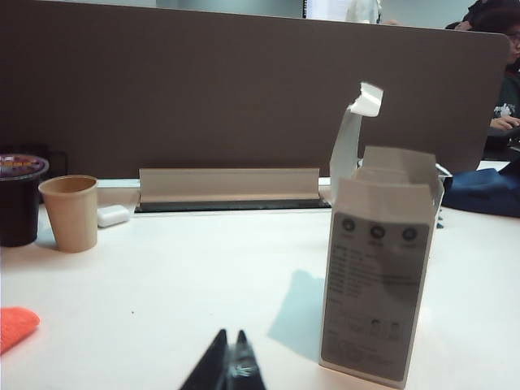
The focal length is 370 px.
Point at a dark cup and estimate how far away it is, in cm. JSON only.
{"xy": [20, 170], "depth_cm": 49.9}
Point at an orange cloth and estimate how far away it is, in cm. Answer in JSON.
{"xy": [19, 321], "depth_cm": 36.5}
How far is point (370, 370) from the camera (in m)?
0.331
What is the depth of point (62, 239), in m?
0.513
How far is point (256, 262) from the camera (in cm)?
52.2
